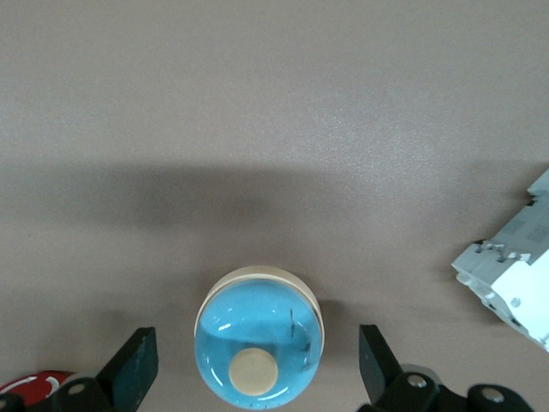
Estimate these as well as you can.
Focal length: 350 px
Q1. For this image, determine the depth of the white circuit breaker near (518, 278).
[1] 7.1 centimetres
[2] 13.5 centimetres
A1. [2] 13.5 centimetres

Q2. depth of the spot at (373, 34)
[1] 15.9 centimetres
[2] 11.2 centimetres
A2. [1] 15.9 centimetres

Q3. Need depth of the spot at (246, 132) from the camera.
[1] 16.6 centimetres
[2] 30.2 centimetres
[3] 9.1 centimetres
A3. [1] 16.6 centimetres

Q4. Which is the more faraway one, the spot at (374, 328) or the spot at (183, 126)?
[1] the spot at (183, 126)
[2] the spot at (374, 328)
A4. [1] the spot at (183, 126)

